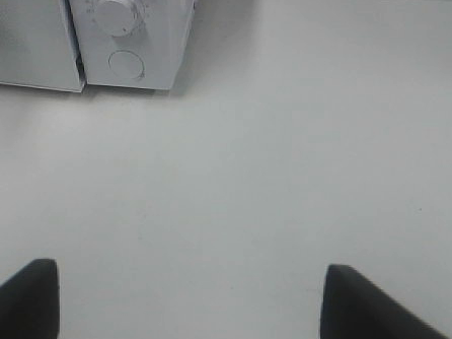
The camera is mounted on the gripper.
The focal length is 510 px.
Question: What distance along the pointing axis separates the jaws from the microwave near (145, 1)? Reply in plain English.
Answer: The along-axis distance from the fingertips to the microwave works out to 14.2 inches.

Question: In the wrist camera image, does the gripper need to move up or down to point straight at the microwave? Reply in plain English.
Answer: To be aimed dead at the microwave, I should move in my camera view up.

Question: What lateral offset separates the microwave from the gripper's fingertips? Reply in plain English.
Answer: The lateral move that lines the hand up with the microwave is 1.4 inches left.

